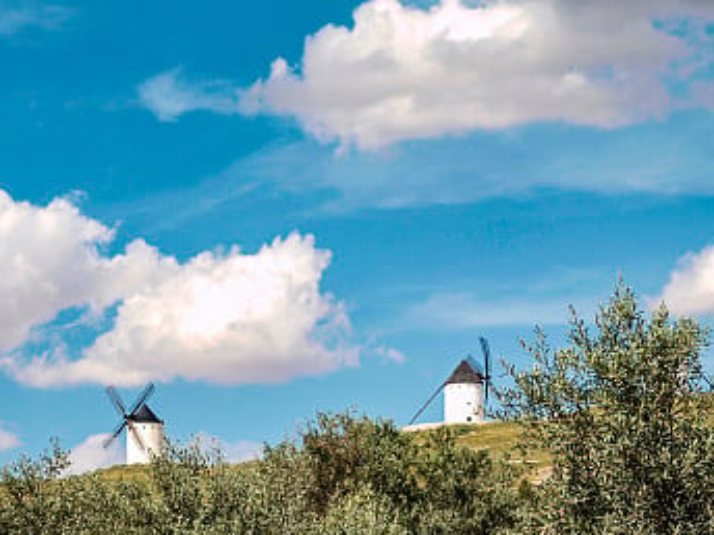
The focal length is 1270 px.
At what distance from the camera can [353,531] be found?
93.6 feet

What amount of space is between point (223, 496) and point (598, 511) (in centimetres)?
1139

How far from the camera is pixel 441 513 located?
62.3m

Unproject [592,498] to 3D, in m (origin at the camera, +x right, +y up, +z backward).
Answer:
(3.50, -3.49, -19.53)

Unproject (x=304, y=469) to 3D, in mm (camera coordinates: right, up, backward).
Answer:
(-1434, -5542, -34674)

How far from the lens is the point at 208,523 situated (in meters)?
27.8

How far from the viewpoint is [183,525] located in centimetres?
2756

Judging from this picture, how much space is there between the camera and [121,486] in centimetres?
3372

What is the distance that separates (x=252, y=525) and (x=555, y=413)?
9730 millimetres

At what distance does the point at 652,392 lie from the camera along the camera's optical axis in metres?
19.8

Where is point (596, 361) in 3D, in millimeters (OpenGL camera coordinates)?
(3569, -1459, -19845)

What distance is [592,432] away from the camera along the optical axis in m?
19.8

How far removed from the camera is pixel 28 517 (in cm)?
3802

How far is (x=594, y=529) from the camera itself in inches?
758
